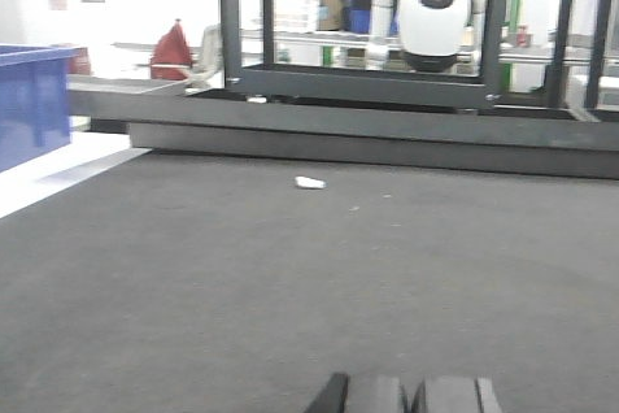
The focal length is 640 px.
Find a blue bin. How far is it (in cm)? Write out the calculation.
Pixel: (29, 104)
Edges: (35, 47), (35, 157)
Size in the image = 157 − 47 = 110 px
Actual size ≈ 15.5 cm
Distance from the camera = focal length × actual size ÷ size in the image = 640 × 15.5 ÷ 110 = 90.2 cm
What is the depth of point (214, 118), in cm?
97.9
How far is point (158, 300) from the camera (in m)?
0.501
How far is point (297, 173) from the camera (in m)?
0.918
